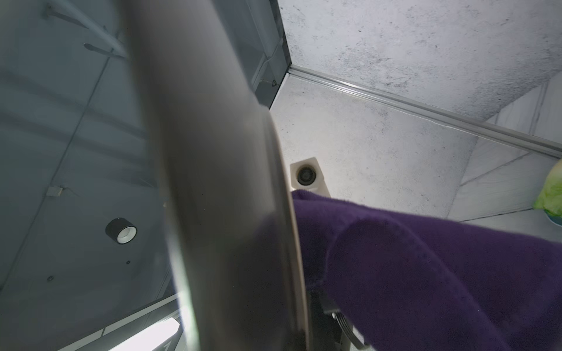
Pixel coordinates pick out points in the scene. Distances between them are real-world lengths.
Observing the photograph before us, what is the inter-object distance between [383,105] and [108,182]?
217.5 cm

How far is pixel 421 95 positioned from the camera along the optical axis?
0.608m

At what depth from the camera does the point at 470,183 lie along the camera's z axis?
1.951 ft

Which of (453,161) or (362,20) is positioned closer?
(362,20)

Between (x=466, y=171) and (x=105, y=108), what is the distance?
2.187 meters

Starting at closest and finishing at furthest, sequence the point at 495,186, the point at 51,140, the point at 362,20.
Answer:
the point at 362,20
the point at 495,186
the point at 51,140

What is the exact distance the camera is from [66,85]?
1.300 metres

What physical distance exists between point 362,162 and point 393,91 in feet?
0.769

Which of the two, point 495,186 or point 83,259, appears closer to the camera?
point 495,186

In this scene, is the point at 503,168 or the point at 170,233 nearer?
the point at 170,233

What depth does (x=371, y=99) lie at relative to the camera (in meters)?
0.688

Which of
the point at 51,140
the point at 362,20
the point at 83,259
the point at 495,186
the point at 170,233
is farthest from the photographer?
the point at 83,259

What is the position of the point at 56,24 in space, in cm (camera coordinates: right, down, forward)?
(-130.8, -89.3, 116.6)

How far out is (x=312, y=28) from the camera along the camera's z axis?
1.879 feet

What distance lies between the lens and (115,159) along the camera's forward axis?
1732 millimetres

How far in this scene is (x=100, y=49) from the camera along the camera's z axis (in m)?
1.364

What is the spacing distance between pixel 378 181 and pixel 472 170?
0.263m

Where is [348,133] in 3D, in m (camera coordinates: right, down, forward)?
(0.248, -0.171, 0.696)

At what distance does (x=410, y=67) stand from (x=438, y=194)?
361 millimetres

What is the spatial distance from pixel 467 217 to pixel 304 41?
27.72 inches

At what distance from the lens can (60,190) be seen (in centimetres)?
149.0

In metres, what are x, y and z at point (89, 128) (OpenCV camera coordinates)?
(-1.434, -0.407, 1.495)

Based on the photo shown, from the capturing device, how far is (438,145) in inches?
24.79
